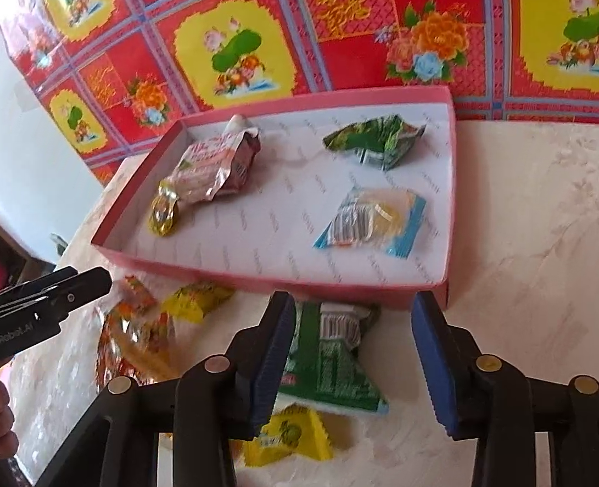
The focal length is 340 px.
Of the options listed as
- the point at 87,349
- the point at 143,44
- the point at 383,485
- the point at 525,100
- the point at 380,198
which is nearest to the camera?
the point at 383,485

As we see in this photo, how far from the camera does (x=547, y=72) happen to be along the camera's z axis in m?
0.18

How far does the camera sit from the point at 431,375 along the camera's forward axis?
82mm

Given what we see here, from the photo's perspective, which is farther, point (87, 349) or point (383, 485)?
point (87, 349)

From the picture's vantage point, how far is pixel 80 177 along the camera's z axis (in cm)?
51.7

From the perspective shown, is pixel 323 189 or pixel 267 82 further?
pixel 267 82

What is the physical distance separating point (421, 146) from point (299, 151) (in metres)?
0.10

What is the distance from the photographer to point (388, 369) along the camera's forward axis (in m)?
0.15

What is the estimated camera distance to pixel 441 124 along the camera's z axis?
0.23 metres

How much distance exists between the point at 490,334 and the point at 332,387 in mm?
81

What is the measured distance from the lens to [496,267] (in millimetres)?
159

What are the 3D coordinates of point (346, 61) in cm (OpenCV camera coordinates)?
(3.3, -14.1, 23.4)

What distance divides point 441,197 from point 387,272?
0.06 metres

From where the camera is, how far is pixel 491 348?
137mm

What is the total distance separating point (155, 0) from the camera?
0.22 meters

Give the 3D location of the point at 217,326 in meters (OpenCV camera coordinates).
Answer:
(-0.052, 0.052, 0.202)

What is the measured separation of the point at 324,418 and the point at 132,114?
37.0cm

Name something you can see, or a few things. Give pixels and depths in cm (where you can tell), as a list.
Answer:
- blue-edged clear packet [374, 220]
- pink spouted pouch [215, 168]: 24.2 cm
- green packet [333, 360]: 12.9 cm
- yellow packet [292, 440]: 13.3 cm
- yellow jelly cup [164, 215]: 26.1 cm
- pink tray [267, 273]
